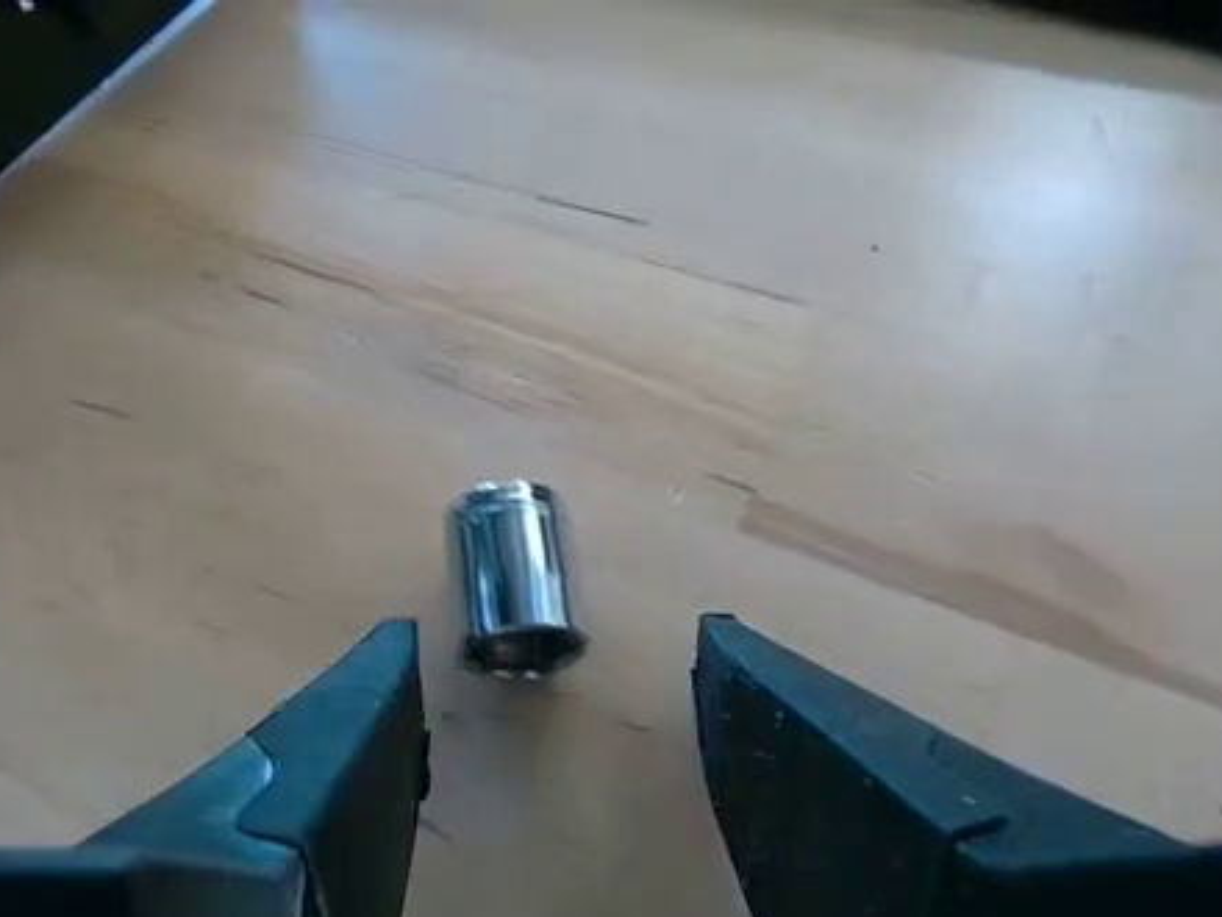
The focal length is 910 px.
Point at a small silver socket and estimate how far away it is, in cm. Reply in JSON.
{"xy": [512, 576], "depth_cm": 11.4}
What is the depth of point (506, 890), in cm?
10.6
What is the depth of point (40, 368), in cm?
15.7
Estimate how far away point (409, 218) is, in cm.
16.8
